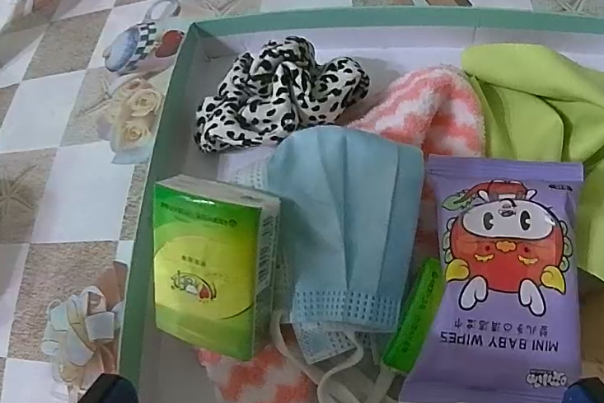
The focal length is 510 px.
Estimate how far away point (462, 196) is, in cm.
18.6
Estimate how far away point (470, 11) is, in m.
0.265
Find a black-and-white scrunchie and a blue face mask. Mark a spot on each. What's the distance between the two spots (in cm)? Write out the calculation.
Black-and-white scrunchie: at (278, 95), depth ~ 23.0 cm
Blue face mask: at (344, 227), depth ~ 18.9 cm
Offset in the image plane ~ 7.0 cm
Depth offset = 23.0 - 18.9 = 4.1 cm
Total distance = sqrt(offset in the image plane**2 + depth offset**2) = sqrt(7.0**2 + 4.1**2) = 8.1 cm
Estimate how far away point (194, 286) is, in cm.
18.5
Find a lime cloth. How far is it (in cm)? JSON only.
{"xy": [567, 119], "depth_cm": 24.0}
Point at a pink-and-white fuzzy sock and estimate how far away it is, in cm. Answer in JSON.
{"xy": [436, 111], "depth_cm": 23.2}
